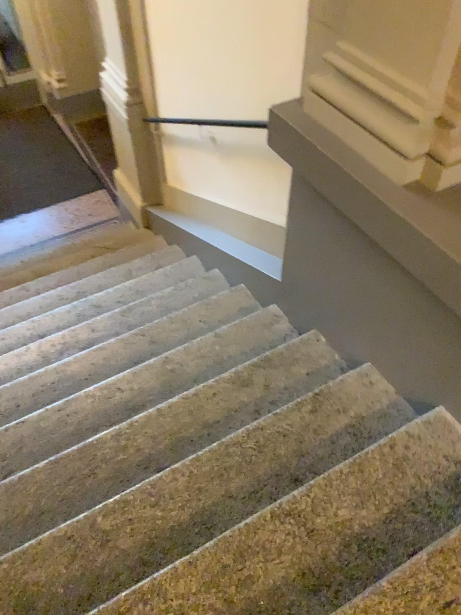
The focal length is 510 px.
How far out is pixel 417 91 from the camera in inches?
55.1

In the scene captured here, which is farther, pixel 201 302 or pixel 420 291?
pixel 201 302

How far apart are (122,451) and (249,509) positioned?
23.2 inches

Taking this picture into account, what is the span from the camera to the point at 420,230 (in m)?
1.39

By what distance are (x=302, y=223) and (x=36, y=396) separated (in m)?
1.51

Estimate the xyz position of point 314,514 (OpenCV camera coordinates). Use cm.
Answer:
(25, 63, 150)

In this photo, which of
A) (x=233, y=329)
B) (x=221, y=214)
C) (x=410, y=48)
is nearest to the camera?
(x=410, y=48)

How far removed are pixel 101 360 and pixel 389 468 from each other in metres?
1.57

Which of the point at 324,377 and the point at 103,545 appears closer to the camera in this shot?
the point at 103,545

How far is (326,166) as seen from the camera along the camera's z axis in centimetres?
166

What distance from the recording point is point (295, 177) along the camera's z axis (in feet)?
6.64

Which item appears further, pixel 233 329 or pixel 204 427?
pixel 233 329

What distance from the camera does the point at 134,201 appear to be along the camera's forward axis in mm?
4453

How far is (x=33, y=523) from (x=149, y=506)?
17.8 inches

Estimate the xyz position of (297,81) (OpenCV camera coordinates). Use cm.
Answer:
(28, -88, 205)

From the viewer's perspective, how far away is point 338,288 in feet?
6.72

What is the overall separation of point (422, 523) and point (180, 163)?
2.81 m

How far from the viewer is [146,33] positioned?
132 inches

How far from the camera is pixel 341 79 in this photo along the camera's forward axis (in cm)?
169

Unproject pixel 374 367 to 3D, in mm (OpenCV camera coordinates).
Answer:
(582, 267, 2039)

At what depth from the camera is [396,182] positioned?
1533mm

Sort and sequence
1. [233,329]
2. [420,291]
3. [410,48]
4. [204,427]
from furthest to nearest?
[233,329], [204,427], [420,291], [410,48]

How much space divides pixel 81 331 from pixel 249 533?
182 cm
